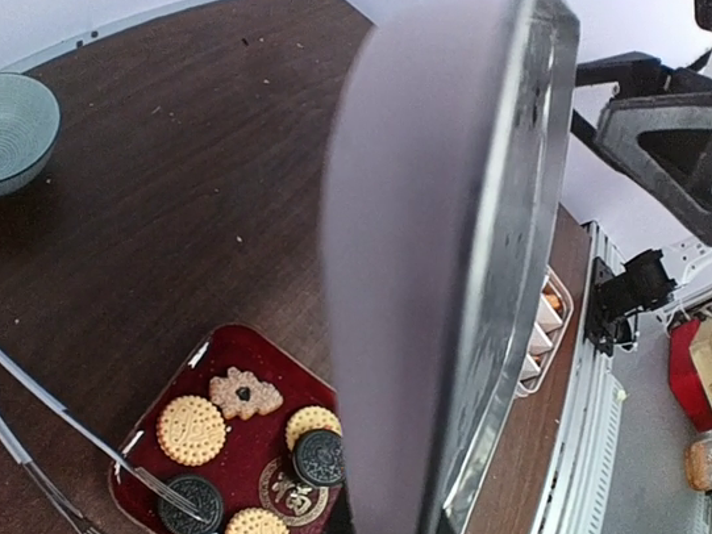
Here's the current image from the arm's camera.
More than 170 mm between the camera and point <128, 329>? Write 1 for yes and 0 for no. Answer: 1
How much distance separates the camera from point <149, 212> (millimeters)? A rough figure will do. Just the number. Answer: 348
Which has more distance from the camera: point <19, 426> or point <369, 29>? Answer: point <369, 29>
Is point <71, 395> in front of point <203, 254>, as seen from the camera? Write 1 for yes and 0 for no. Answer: 1
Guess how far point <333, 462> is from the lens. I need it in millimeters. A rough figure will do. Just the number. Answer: 308
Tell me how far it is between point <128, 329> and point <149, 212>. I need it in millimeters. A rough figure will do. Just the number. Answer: 104
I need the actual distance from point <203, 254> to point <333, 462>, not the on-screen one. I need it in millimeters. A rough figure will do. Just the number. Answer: 197
